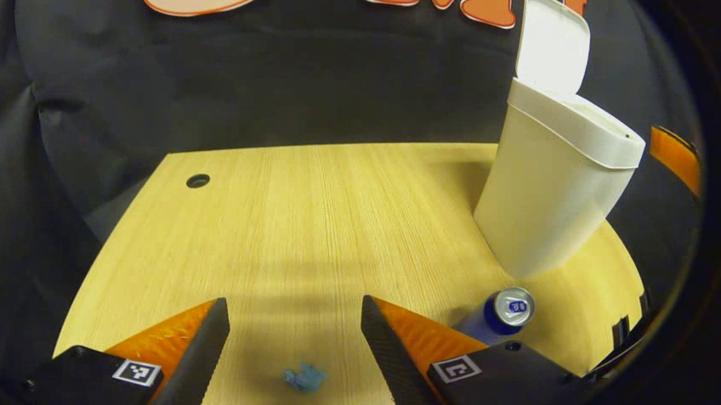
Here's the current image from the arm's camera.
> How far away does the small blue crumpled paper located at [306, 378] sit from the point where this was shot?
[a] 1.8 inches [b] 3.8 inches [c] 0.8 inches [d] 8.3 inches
[d]
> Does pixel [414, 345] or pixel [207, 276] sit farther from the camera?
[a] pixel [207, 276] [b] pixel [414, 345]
[a]
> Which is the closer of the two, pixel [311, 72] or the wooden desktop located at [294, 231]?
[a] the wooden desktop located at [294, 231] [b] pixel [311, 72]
[a]
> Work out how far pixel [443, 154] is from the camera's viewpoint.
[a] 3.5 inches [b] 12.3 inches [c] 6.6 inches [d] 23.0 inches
[d]
